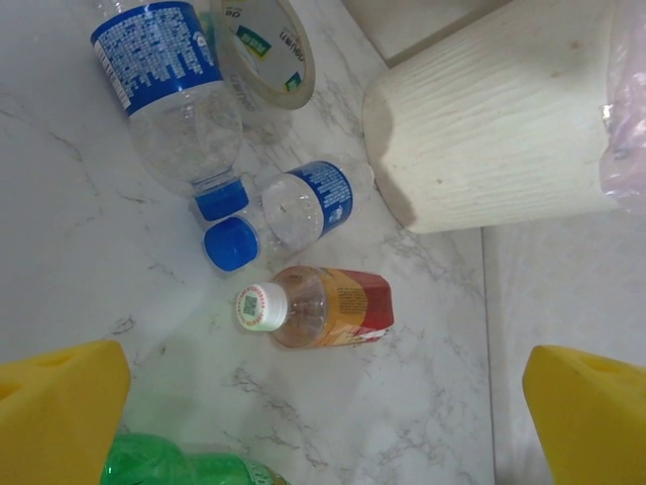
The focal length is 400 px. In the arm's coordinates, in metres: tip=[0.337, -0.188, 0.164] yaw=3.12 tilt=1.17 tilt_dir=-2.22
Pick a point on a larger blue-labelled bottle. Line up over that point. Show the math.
Larger blue-labelled bottle: at (148, 42)
Going straight down, the gripper lands at: (62, 364)
Gap right in the picture ≈ -0.011 m (as if seen from straight overhead; perspective puts the point's pixel right of the landing spot)
Gap up in the picture ≈ 0.150 m
Picture right, in the arm's axes = (cos(yaw), sin(yaw)) = (cos(3.12), sin(3.12)) = (-1.000, 0.022)
Picture up, in the arm's axes = (-sin(yaw), cos(yaw)) = (-0.022, -1.000)
Move = gap right * picture right + gap up * picture up = -0.011 * (-1.000, 0.022) + 0.150 * (-0.022, -1.000) = (0.008, -0.150) m
Target = tip + move = (0.337, -0.188) + (0.008, -0.150) = (0.345, -0.338) m
Length of the move = sqrt(0.008^2 + (-0.150)^2) = 0.150 m
Lined up already (within 0.02 m)? 0.150 >= 0.02, so no
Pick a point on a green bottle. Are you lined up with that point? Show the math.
Green bottle: at (139, 459)
Going straight down, the gripper lands at: (62, 364)
Gap right in the picture ≈ 0.020 m
Gap up in the picture ≈ -0.037 m
Picture right, in the arm's axes = (cos(yaw), sin(yaw)) = (cos(3.12), sin(3.12)) = (-1.000, 0.022)
Picture up, in the arm's axes = (-sin(yaw), cos(yaw)) = (-0.022, -1.000)
Move = gap right * picture right + gap up * picture up = 0.020 * (-1.000, 0.022) + (-0.037) * (-0.022, -1.000) = (-0.019, 0.037) m
Target = tip + move = (0.337, -0.188) + (-0.019, 0.037) = (0.318, -0.151) m
Length of the move = sqrt((-0.019)^2 + 0.037^2) = 0.042 m
Lined up (within 0.02 m)? 0.042 >= 0.02, so no
